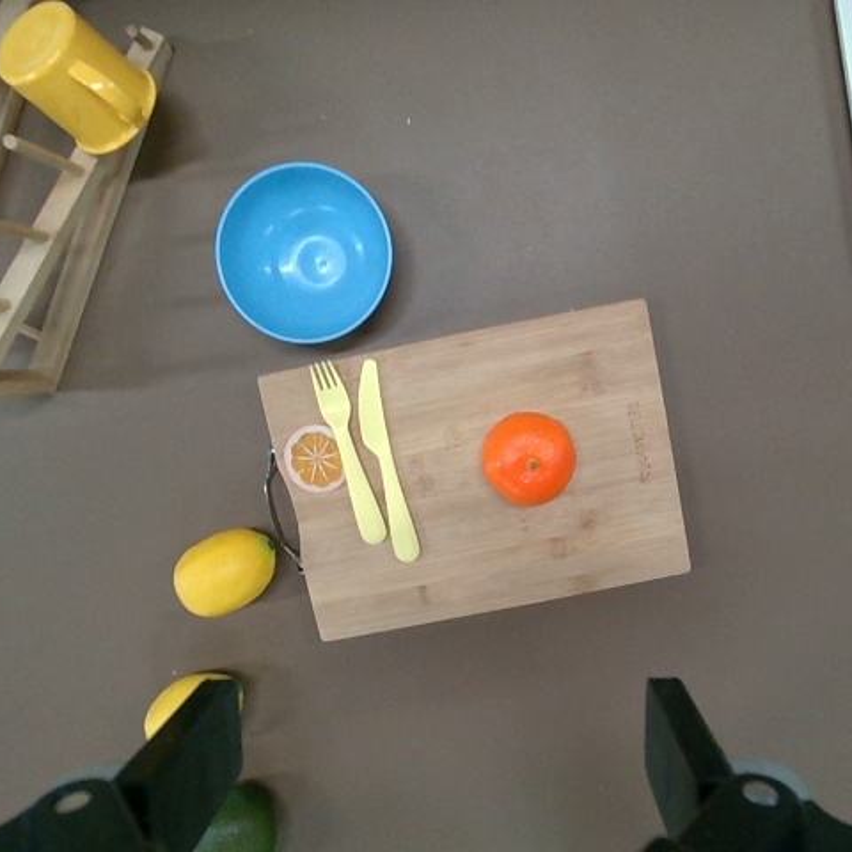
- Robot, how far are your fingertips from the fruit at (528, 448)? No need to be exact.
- 37 cm
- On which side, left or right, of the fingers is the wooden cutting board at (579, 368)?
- right
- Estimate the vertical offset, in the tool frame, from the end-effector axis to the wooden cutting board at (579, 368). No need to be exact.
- 8 cm up
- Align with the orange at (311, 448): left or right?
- left
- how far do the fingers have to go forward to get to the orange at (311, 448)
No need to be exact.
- 42 cm
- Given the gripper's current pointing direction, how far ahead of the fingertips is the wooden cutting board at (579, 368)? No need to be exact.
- 42 cm
